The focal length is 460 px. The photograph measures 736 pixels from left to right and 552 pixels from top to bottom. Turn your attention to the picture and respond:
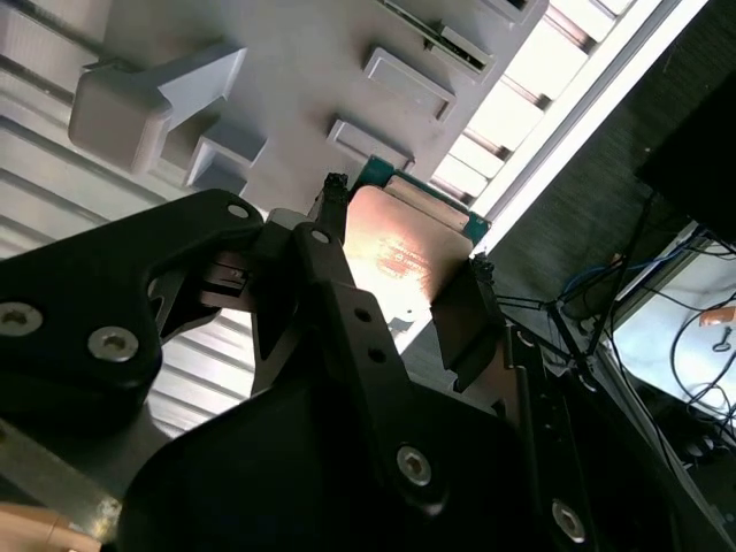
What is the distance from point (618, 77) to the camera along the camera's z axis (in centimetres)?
28.4

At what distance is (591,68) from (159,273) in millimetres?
297

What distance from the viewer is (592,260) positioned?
1.343 meters

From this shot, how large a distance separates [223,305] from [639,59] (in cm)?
30.0

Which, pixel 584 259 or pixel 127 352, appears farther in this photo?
pixel 584 259

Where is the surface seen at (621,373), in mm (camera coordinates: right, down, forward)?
(633, 246, 1122)

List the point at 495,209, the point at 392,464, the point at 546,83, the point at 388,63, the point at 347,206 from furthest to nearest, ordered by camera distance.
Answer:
the point at 495,209
the point at 546,83
the point at 388,63
the point at 347,206
the point at 392,464

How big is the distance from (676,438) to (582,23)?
6.124 feet

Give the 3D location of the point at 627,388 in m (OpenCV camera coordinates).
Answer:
(0.641, 0.280, 1.109)

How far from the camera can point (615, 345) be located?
4.375 ft

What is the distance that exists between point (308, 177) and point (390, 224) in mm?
184

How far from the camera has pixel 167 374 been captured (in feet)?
1.415

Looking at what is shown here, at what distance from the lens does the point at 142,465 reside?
0.061 m

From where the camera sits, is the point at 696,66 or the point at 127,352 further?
the point at 696,66

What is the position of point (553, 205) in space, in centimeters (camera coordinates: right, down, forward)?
(51.6, -18.9, 125.1)

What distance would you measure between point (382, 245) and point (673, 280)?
52.24 inches

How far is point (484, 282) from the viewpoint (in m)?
0.141

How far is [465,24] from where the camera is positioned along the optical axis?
0.863 ft

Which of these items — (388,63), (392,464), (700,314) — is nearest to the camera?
(392,464)

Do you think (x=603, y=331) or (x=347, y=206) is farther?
(x=603, y=331)

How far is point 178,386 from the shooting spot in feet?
1.445

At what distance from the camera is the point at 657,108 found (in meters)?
1.096

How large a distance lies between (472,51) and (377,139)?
0.076 meters
